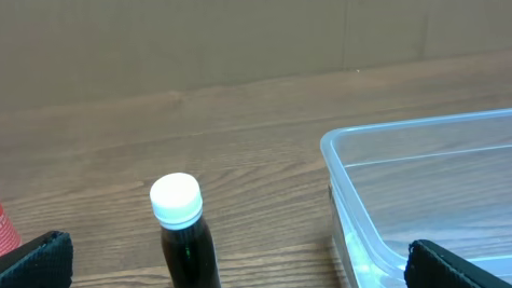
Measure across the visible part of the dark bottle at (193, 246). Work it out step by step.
Actual span ≈ 3.1 cm
Edge pixels: (163, 254), (213, 242)
Span in pixels = √((213 − 163)² + (254 − 242)²) = 51 px
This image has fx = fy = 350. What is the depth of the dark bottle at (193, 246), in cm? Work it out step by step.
Distance = focal length × actual span ÷ span in pixels = 350 × 3.1 ÷ 51 = 21.3 cm
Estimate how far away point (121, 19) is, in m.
0.555
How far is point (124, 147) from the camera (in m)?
0.473
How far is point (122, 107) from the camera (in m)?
0.584
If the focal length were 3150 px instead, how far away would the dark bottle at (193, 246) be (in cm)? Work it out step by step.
Distance = focal length × actual span ÷ span in pixels = 3150 × 3.1 ÷ 51 = 191.5 cm
